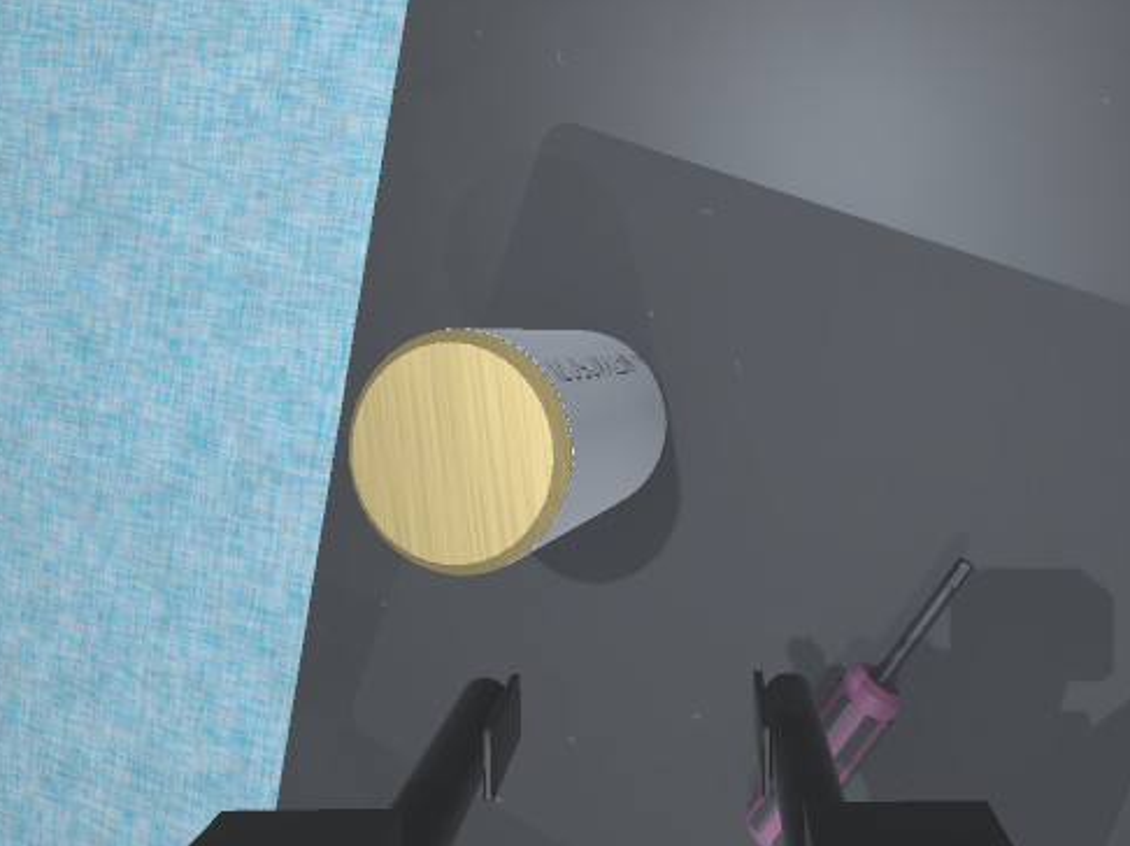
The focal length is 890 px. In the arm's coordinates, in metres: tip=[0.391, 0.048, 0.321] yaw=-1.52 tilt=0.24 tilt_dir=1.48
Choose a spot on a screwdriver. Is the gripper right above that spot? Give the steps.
Screwdriver: at (859, 712)
Going straight down, the gripper lands at: (810, 471)
Offset right in the image ≈ 0.018 m
Offset up in the image ≈ -0.083 m
Image right, in the arm's axes = (cos(yaw), sin(yaw)) = (cos(-1.52), sin(-1.52)) = (0.051, -0.999)
Image up, in the arm's axes = (-sin(yaw), cos(yaw)) = (0.999, 0.051)
Move = offset right · image right + offset up · image up = 0.018 · (0.051, -0.999) + (-0.083) · (0.999, 0.051) = (-0.082, -0.022) m
Goal = tip + move = (0.391, 0.048) + (-0.082, -0.022) = (0.309, 0.026) m
Length of the move = √((-0.082)² + (-0.022)²) = 0.085 m
Lined up (within 0.02 m)? 0.085 ≥ 0.02, so no
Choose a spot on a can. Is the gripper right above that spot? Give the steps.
Can: at (501, 442)
Going straight down, the gripper lands at: (810, 471)
Offset right in the image ≈ -0.077 m
Offset up in the image ≈ 0.024 m
Image right, in the arm's axes = (cos(yaw), sin(yaw)) = (cos(-1.52), sin(-1.52)) = (0.051, -0.999)
Image up, in the arm's axes = (-sin(yaw), cos(yaw)) = (0.999, 0.051)
Move = offset right · image right + offset up · image up = -0.077 · (0.051, -0.999) + 0.024 · (0.999, 0.051) = (0.020, 0.078) m
Goal = tip + move = (0.391, 0.048) + (0.020, 0.078) = (0.411, 0.126) m
Length of the move = √(0.020² + 0.078²) = 0.081 m
Lined up (within 0.02 m)? 0.081 ≥ 0.02, so no
